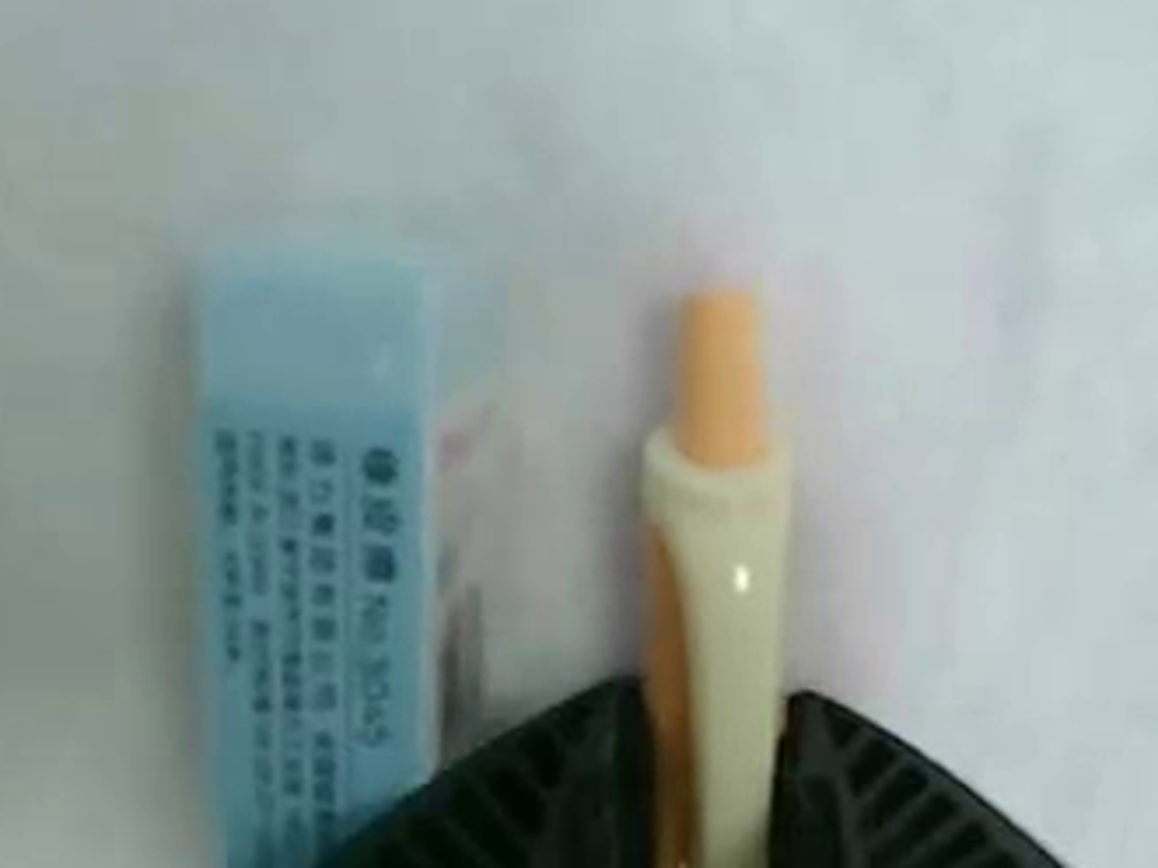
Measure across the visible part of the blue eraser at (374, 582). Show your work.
Real size ≈ 2.3 cm
Edges: (201, 582), (484, 582)
Size in the image = 484 − 201 = 283 px
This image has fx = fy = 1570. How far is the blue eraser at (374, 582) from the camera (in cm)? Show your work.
Distance = focal length × real size / size in the image = 1570 × 2.3 / 283 = 12.8 cm
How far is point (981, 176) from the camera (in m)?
0.123
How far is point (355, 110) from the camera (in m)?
0.123
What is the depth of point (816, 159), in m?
0.123
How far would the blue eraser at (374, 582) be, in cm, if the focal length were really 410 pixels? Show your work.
Distance = focal length × real size / size in the image = 410 × 2.3 / 283 = 3.3 cm
